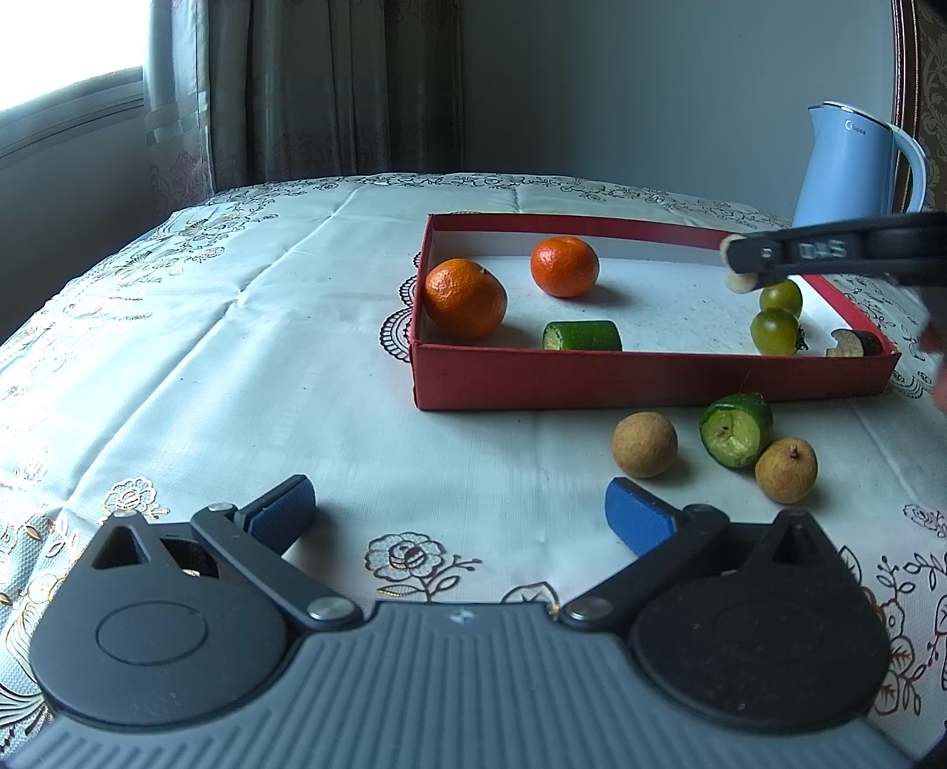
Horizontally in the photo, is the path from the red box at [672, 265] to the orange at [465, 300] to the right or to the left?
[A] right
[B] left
B
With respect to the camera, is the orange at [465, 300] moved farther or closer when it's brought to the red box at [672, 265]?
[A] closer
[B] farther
B
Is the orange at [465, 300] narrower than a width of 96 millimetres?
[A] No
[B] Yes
B
